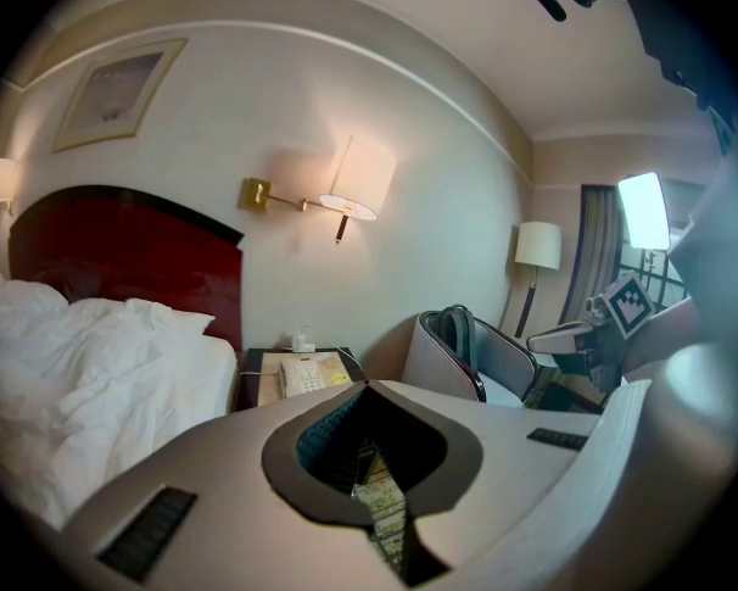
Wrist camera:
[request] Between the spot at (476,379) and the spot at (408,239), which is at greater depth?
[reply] The spot at (408,239).
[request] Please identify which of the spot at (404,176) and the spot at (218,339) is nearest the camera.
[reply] The spot at (218,339).
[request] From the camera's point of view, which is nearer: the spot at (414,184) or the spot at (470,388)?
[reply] The spot at (470,388).
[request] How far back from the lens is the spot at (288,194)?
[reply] 26.8 inches.
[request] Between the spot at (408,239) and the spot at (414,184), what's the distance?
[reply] 12.5 inches.
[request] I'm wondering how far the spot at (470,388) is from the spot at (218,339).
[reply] 41.5 inches.
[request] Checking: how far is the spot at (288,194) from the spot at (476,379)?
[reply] 42.9 inches.
